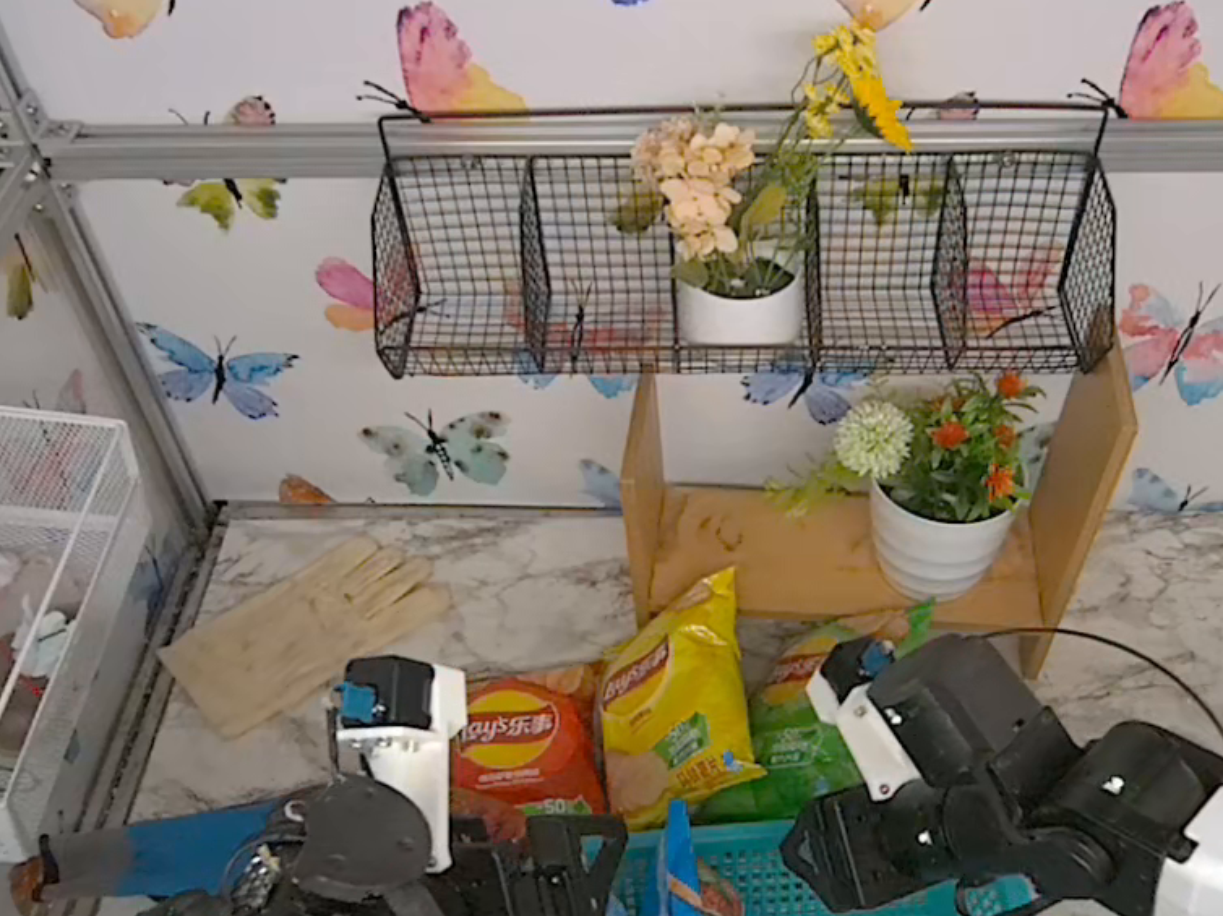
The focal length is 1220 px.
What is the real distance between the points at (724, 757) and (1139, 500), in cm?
58.6
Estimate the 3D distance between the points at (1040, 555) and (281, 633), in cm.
70.0
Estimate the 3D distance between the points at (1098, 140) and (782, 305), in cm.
27.2
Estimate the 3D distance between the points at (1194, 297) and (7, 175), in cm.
96.9
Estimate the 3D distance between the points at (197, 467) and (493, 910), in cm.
87.2
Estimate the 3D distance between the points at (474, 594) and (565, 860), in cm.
67.5
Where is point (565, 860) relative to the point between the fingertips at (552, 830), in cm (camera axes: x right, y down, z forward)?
1.9, -0.3, -9.5
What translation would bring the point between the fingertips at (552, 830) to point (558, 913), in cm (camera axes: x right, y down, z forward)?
1.6, 2.0, -9.4
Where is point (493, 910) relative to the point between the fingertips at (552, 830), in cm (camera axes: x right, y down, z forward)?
-1.0, 1.6, -10.7
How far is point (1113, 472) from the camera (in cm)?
90.6
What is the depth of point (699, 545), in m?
1.104
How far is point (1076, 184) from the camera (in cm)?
95.8
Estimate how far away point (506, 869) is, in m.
0.511
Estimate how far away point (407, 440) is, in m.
1.207
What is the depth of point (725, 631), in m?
1.013
